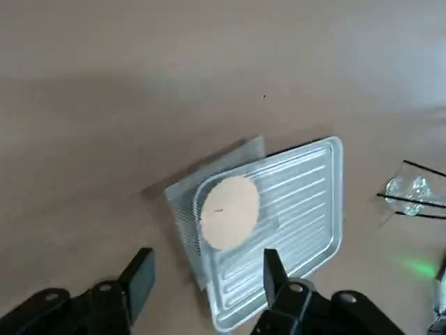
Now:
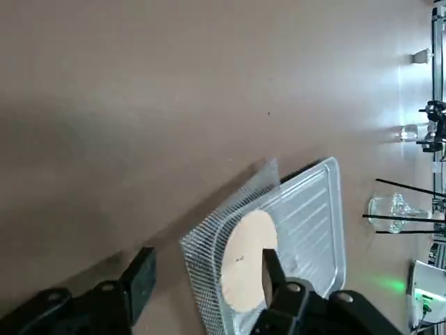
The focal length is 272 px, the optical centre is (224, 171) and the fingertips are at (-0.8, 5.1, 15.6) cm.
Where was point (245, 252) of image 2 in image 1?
[224, 207]
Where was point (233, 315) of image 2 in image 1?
[211, 250]
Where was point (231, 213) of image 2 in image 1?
[212, 176]
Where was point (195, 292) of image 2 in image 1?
[177, 226]
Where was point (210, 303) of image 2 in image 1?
[191, 237]
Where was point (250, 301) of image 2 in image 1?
[228, 243]
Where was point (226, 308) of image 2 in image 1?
[205, 243]
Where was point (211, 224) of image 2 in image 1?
[193, 182]
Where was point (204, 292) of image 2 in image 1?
[187, 229]
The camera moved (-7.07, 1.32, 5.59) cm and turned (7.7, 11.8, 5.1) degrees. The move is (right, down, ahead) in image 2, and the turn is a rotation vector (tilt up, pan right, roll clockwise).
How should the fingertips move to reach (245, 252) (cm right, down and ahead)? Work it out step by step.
Same point in image 1: (224, 207)
Lens distortion: small
With the camera's turn undone = (224, 207) rotated by (-7.7, -11.8, -5.1) degrees = (171, 249)
Shift in x = 171 - 245 = -74 px
Pixels from centre = 171 - 224 = -53 px
Depth = (focal length × move right - pixels from centre × move ahead) / shift = (272 × (-7.07) - (-53) × 5.59) / (-74) = (-1923.04 - (-296.27)) / (-74) = -1626.77 / (-74) = 22.0 cm
Right of the camera = (x - centre x) × depth / focal length = (245 - 224) × 22.0 / 272 = 1.7 cm
Down from the camera = (y - centre y) × depth / focal length = (252 - 171) × 22.0 / 272 = 6.6 cm
From the fingertips = (right, down, depth) - fingertips = (1.7, 6.6, 22.0) - (-0.8, 5.1, 15.6) = (2.5, 1.5, 6.4) cm
Would closing now pinch that exact spot? no
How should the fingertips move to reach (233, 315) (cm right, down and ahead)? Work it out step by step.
Same point in image 1: (211, 250)
Lens distortion: small
With the camera's turn undone = (211, 250) rotated by (-7.7, -11.8, -5.1) degrees = (161, 298)
Shift in x = 161 - 233 = -72 px
Pixels from centre = 161 - 224 = -63 px
Depth = (focal length × move right - pixels from centre × move ahead) / shift = (272 × (-7.07) - (-63) × 5.59) / (-72) = (-1923.04 - (-352.17)) / (-72) = -1570.87 / (-72) = 21.8 cm
Right of the camera ≈ 0.7 cm
Down from the camera ≈ 11.7 cm
From the fingertips = (right, down, depth) - fingertips = (0.7, 11.7, 21.8) - (-0.8, 5.1, 15.6) = (1.5, 6.6, 6.2) cm
Would closing now pinch that exact spot? no
